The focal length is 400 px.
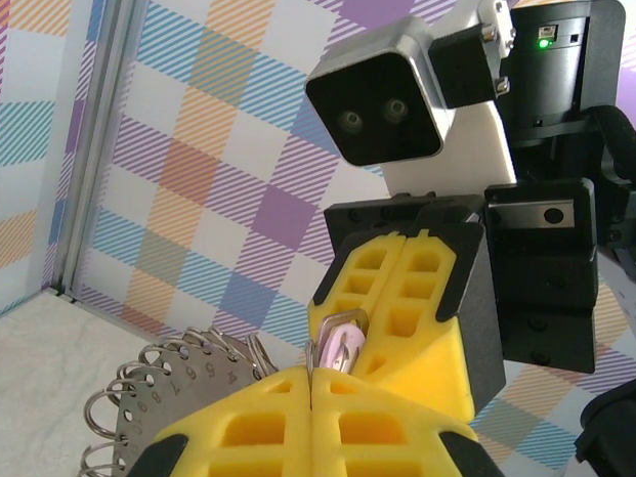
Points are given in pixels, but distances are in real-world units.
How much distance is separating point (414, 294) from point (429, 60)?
74 mm

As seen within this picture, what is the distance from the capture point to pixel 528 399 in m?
0.724

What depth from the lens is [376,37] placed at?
13.2 centimetres

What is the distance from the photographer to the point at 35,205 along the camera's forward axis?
60.9cm

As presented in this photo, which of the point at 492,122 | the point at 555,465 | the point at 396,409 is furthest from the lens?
the point at 555,465

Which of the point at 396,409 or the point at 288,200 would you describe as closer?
the point at 396,409

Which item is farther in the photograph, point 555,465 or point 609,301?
point 555,465

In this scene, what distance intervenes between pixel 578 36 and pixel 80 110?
657mm

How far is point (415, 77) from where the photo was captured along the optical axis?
0.404 ft

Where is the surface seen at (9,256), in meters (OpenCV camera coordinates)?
(-0.475, 0.028, 0.602)

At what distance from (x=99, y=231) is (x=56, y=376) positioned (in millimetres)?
265

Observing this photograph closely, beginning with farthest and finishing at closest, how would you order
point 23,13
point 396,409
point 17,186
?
point 17,186
point 23,13
point 396,409

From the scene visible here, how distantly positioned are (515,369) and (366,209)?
0.671 metres

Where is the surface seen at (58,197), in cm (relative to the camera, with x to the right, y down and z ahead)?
(-43.2, -6.9, 65.4)

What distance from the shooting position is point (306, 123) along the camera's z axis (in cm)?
60.9

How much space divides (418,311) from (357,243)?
43mm

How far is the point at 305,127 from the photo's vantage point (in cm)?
61.2

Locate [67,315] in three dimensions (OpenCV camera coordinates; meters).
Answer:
(-0.430, 0.133, 0.674)

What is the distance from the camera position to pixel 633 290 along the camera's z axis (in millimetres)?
246

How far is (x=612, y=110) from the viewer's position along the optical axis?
0.197 metres

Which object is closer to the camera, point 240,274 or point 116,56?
point 116,56

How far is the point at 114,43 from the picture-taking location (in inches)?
22.87

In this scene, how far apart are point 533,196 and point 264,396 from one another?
0.118 m
